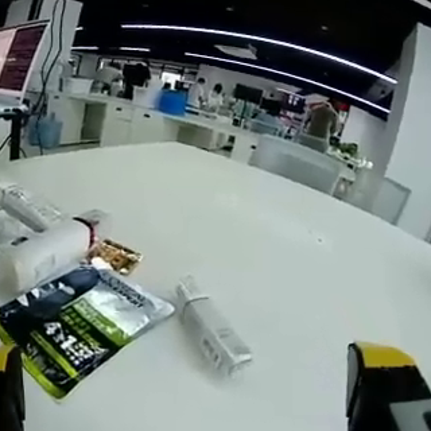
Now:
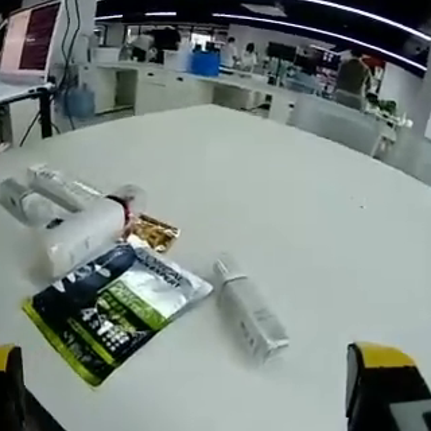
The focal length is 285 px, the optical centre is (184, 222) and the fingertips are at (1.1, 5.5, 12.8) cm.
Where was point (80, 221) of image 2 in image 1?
[45, 240]
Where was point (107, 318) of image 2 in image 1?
[70, 333]
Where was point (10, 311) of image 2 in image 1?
out of view
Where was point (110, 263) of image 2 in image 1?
[73, 281]
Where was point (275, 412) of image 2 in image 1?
[242, 425]
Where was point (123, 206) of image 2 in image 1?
[89, 229]
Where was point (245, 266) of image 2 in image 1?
[206, 290]
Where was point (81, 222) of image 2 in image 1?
[46, 242]
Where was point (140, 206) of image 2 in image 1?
[105, 231]
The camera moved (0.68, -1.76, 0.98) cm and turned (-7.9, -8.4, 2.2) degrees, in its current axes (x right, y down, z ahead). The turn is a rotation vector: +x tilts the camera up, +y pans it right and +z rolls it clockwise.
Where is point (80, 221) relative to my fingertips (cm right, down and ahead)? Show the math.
In image 1: (45, 240)
Lens distortion: too large to triangulate
Depth ≈ 30.0 cm
Right of the camera ≈ -11.6 cm
Down from the camera ≈ -0.1 cm
From the fingertips = (right, down, depth) - fingertips = (-11.6, -0.1, 30.0) - (1.1, 5.5, 12.8) = (-12.7, -5.6, 17.2) cm
Would the fingertips close on that exact spot? no
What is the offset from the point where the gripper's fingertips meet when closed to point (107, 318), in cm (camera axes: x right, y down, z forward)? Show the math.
In image 1: (70, 333)
Lens distortion: too large to triangulate
Depth ≈ 23.9 cm
Right of the camera ≈ -7.0 cm
Down from the camera ≈ 8.6 cm
From the fingertips = (right, down, depth) - fingertips = (-7.0, 8.6, 23.9) - (1.1, 5.5, 12.8) = (-8.1, 3.1, 11.1) cm
Would the fingertips close on that exact spot? no
